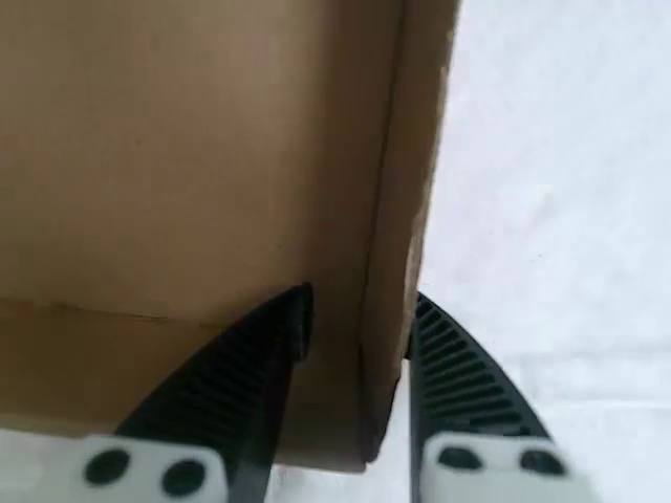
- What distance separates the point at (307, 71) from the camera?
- 14.0 cm
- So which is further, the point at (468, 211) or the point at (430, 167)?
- the point at (468, 211)
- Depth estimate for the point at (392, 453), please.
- 17.1 cm
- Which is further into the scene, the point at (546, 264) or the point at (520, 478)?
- the point at (546, 264)
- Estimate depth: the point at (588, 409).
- 16.5 cm
